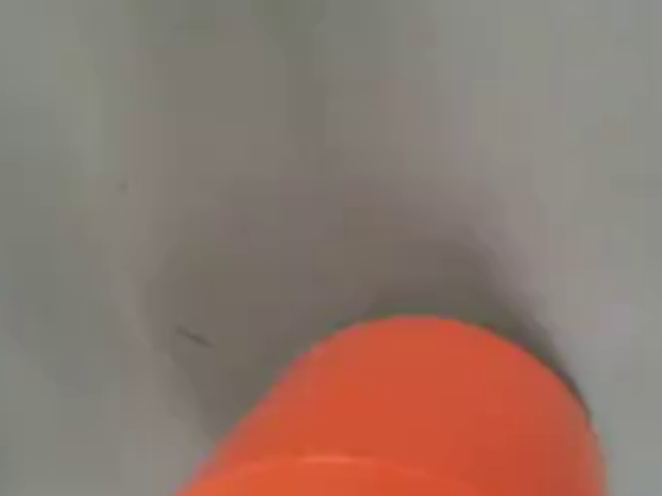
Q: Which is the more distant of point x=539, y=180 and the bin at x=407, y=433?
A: point x=539, y=180
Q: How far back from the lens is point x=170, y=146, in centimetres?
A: about 39.0 centimetres
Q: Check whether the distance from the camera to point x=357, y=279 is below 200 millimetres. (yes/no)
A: no
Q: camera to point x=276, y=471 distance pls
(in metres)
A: about 0.190 metres
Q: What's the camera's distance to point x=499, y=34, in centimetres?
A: about 34.7 centimetres
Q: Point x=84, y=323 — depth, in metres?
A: about 0.416 metres
